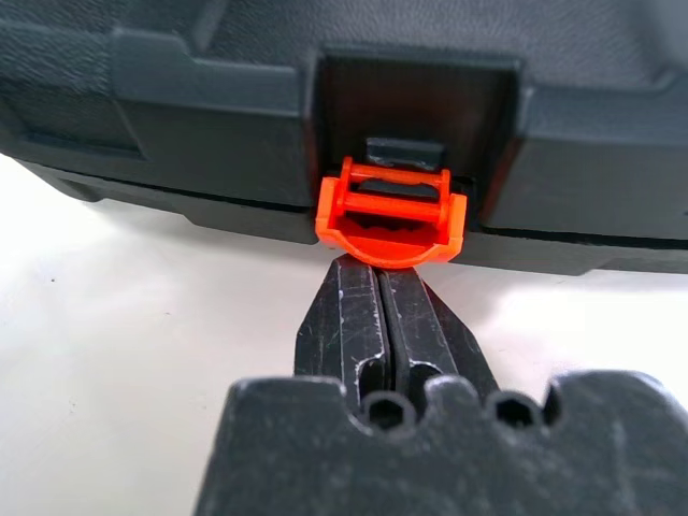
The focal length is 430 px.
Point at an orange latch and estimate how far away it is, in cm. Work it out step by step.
Position in the image: (388, 230)
Edge pixels: (319, 206), (464, 224)
Size in pixels = sqrt((464 - 319)^2 + (224 - 206)^2) = 146 px
Physical size: about 2.6 cm
Depth = focal length * physical size / size in pixels = 430 * 2.6 / 146 = 7.7 cm
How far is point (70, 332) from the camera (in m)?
0.14
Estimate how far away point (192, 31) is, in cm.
6.9
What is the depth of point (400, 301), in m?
0.07
